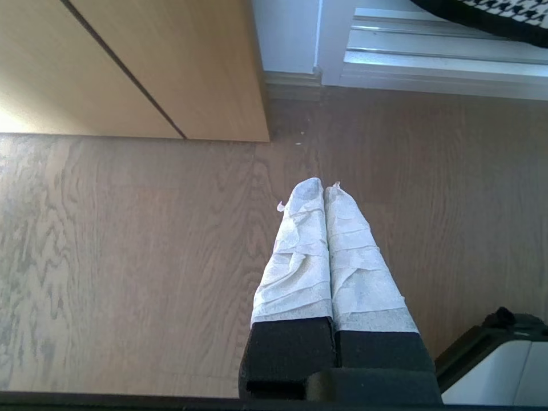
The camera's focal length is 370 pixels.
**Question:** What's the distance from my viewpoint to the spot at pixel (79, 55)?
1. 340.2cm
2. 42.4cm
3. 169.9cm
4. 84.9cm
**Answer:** 2.

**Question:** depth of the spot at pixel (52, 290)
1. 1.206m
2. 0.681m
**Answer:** 2.

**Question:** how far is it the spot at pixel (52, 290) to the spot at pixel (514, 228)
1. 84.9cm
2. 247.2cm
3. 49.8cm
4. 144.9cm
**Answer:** 1.

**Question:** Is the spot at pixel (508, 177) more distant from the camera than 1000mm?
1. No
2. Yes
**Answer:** 1.

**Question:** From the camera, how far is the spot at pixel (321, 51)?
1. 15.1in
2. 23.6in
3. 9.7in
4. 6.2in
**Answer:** 2.

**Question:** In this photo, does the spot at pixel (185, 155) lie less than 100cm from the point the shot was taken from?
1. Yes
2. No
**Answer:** 1.

